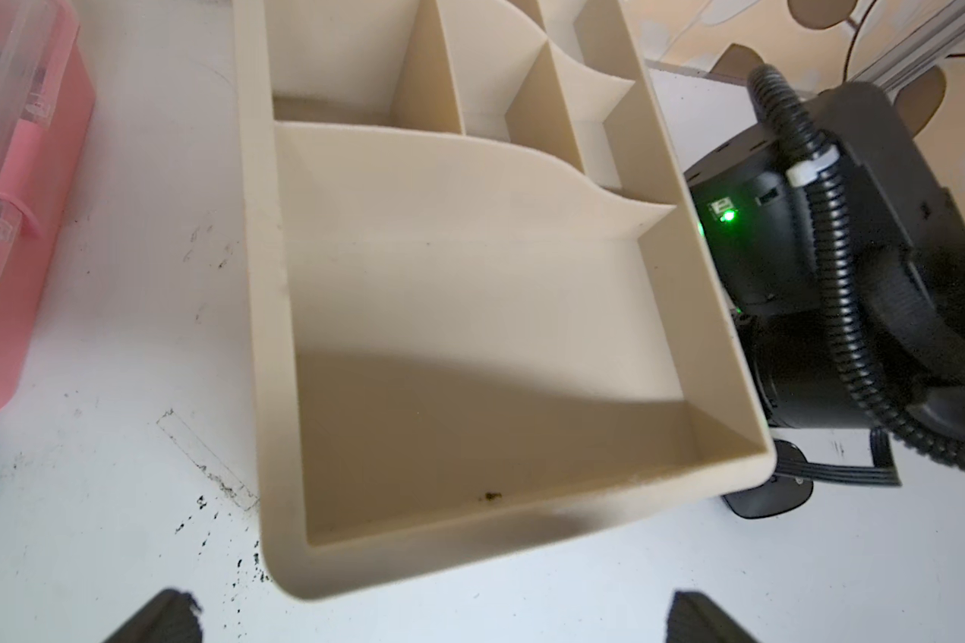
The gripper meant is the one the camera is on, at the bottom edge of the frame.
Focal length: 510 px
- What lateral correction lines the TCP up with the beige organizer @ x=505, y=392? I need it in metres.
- right 0.024 m
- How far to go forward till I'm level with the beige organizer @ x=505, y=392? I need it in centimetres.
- 8.3 cm
